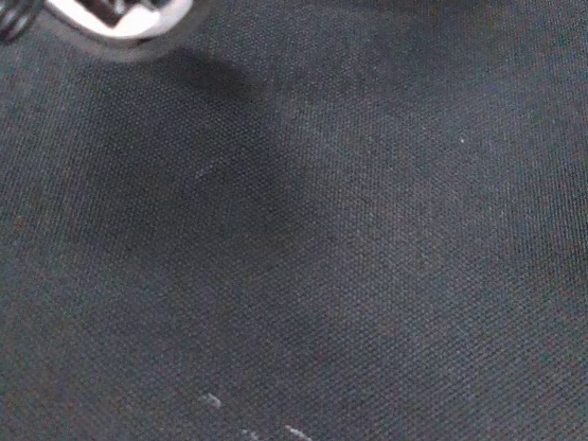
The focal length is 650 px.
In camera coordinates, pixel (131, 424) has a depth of 3.9 inches.
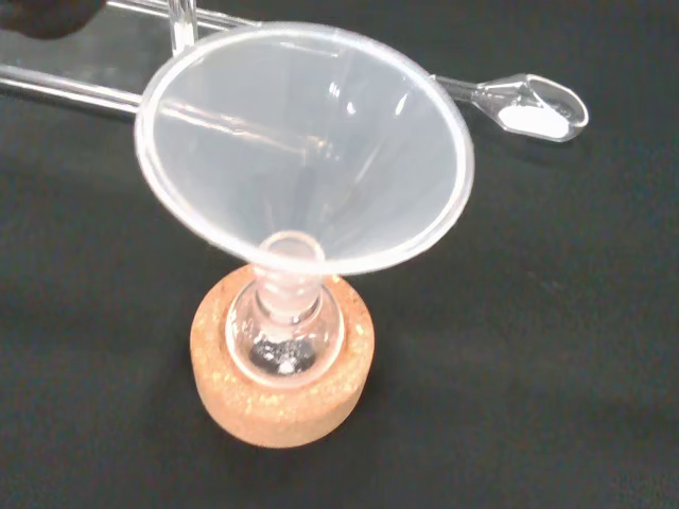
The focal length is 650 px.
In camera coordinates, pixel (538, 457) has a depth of 11.5 inches.
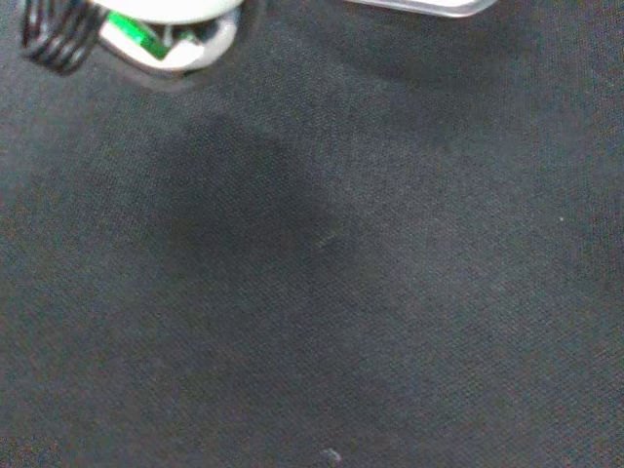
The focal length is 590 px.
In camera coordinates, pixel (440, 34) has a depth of 6.0 inches.
